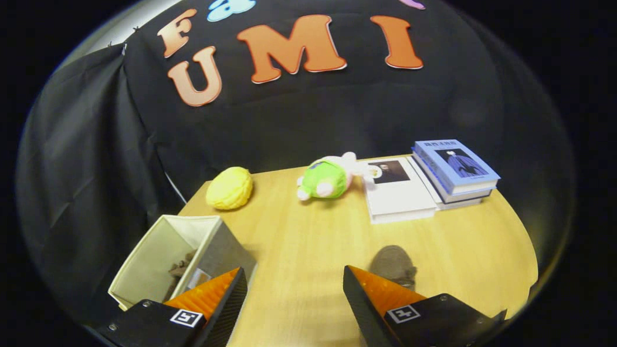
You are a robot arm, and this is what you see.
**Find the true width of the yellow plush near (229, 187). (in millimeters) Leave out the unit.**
148

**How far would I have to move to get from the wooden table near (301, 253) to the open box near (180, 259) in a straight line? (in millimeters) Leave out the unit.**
291

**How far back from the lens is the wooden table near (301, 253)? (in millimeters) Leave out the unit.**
399

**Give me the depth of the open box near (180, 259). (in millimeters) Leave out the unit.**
373

